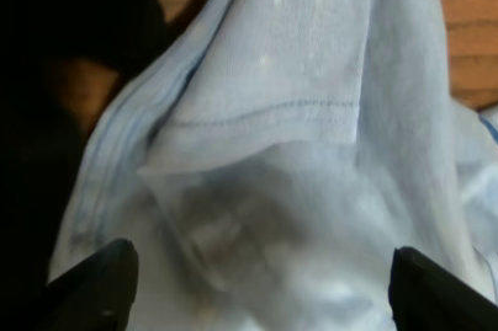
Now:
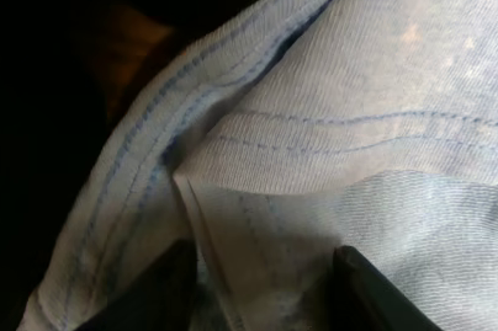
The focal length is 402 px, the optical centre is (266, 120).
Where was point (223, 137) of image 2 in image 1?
[162, 141]
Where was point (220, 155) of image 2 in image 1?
[156, 150]
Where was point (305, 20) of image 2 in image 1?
[195, 61]
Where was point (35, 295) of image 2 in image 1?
[54, 256]
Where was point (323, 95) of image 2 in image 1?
[213, 105]
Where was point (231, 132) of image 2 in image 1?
[166, 137]
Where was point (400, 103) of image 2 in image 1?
[272, 100]
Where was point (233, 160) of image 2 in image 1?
[165, 152]
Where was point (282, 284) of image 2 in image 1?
[212, 228]
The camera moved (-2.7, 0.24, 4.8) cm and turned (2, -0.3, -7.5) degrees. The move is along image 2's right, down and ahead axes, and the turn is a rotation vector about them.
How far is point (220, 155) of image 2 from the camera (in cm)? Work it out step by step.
Match in image 1: (156, 150)
Lens distortion: small
Without the rotation = (156, 150) rotated by (-2, 0.3, 7.5) degrees = (154, 150)
Parallax in x = 154 - 220 = -66 px
Pixels from centre = 154 - 266 = -112 px
Depth = (focal length * move right - pixels from centre * move ahead) / parallax = (402 * (-2.7) - (-112) * 4.8) / (-66) = (-1085.4 - (-537.6)) / (-66) = -547.8 / (-66) = 8.3 cm
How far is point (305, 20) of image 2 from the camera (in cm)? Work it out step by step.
Match in image 1: (195, 61)
Lens distortion: small
Without the rotation = (195, 61) rotated by (-2, 0.3, 7.5) degrees = (205, 67)
Parallax in x = 205 - 305 = -100 px
Pixels from centre = 205 - 266 = -61 px
Depth = (focal length * move right - pixels from centre * move ahead) / parallax = (402 * (-2.7) - (-61) * 4.8) / (-100) = (-1085.4 - (-292.8)) / (-100) = -792.6 / (-100) = 7.9 cm
